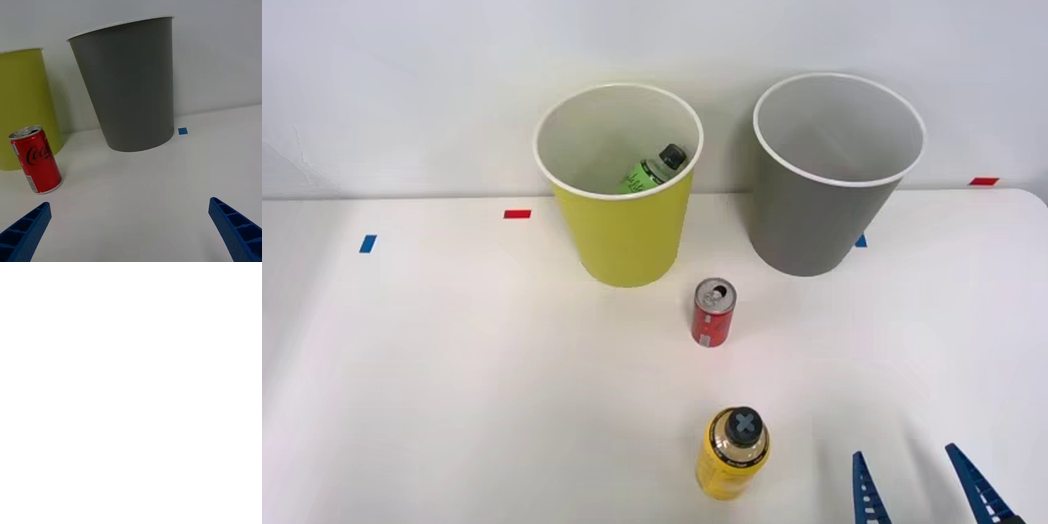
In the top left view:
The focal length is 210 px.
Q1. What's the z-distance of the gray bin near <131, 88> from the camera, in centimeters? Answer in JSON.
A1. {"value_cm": 37.9}

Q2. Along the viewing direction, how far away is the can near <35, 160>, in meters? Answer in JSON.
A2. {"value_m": 0.325}

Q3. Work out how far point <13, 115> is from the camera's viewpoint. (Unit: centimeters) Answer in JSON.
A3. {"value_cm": 41.5}

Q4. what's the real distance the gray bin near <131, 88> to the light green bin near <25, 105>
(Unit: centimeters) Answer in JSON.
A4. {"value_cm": 21.4}

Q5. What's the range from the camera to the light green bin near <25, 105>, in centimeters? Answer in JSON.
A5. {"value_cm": 42.2}

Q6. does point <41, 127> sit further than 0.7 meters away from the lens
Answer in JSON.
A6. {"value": false}

